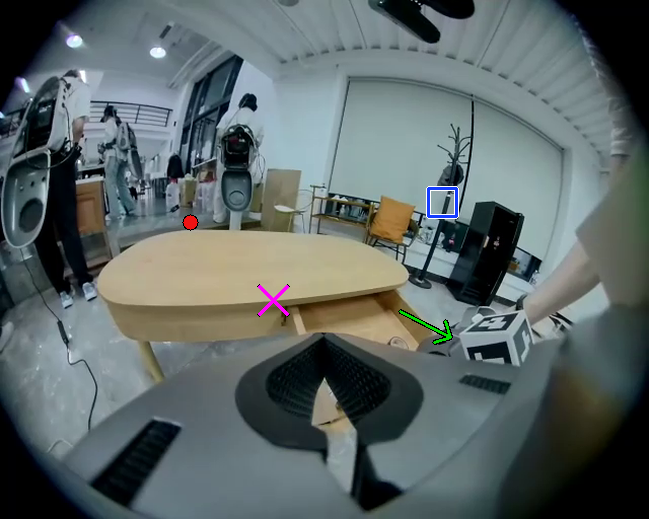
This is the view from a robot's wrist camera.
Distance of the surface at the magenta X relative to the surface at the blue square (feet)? Around 7.2 ft.
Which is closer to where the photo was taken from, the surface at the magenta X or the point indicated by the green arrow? The point indicated by the green arrow.
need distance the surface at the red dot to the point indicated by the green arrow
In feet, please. Around 7.7 ft.
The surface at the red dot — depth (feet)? Around 5.0 ft.
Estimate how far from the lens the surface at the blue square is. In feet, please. Around 5.2 ft.
